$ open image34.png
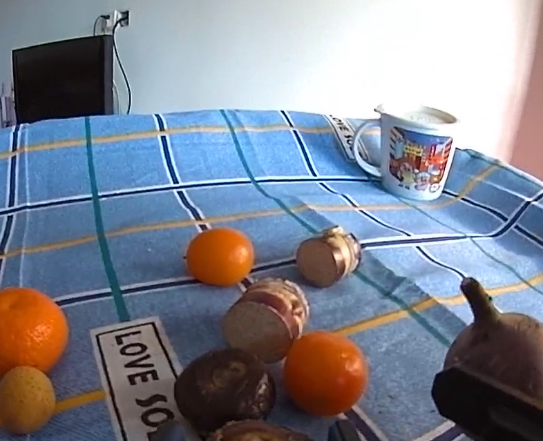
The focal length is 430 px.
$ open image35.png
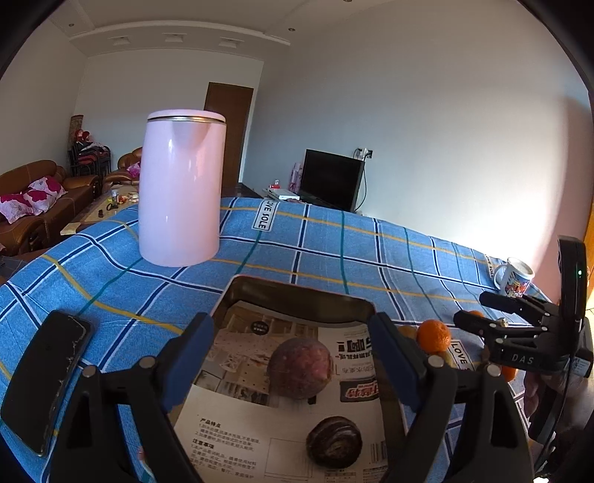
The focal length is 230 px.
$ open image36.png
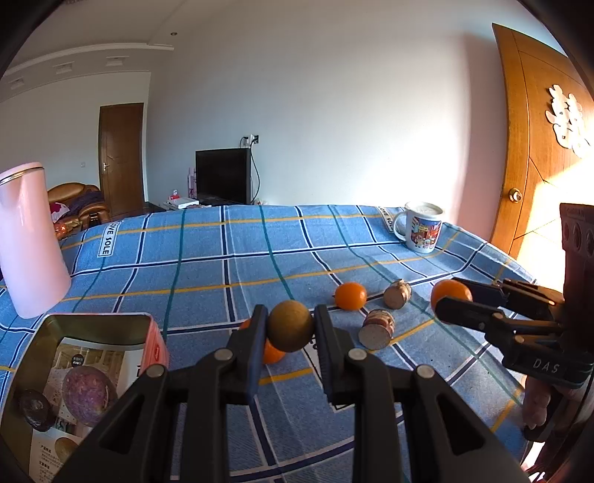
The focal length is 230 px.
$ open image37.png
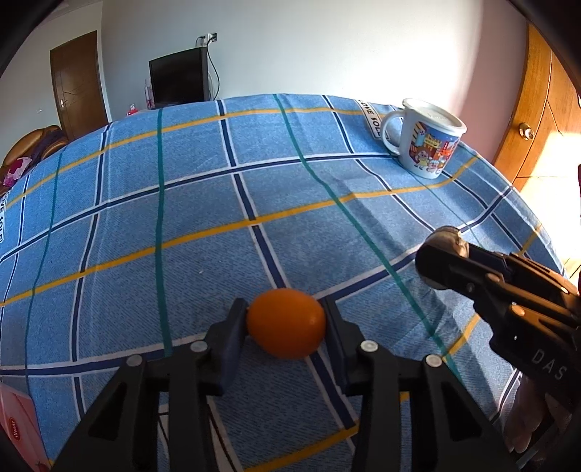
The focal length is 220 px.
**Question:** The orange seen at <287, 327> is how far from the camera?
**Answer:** Maybe 9.4 cm.

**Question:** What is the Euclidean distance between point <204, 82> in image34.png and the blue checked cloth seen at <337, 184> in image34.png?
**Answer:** That's roughly 115.7 cm.

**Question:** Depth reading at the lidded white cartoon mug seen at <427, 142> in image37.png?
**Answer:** It's roughly 21.9 cm from the lens.

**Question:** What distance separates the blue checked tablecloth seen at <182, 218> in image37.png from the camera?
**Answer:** Roughly 17.1 cm.

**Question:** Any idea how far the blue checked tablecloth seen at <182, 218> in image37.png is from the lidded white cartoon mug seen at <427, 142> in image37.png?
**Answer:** About 29.7 cm apart.

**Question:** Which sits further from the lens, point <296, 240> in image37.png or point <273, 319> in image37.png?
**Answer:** Looks like point <296, 240> in image37.png.

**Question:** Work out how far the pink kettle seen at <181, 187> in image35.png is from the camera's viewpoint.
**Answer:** Looks like 26.0 cm.

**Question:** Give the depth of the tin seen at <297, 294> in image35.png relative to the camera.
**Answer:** The tin seen at <297, 294> in image35.png sits about 23.3 cm away.

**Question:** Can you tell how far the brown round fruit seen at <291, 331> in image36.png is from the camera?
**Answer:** Depth: 10.7 cm.

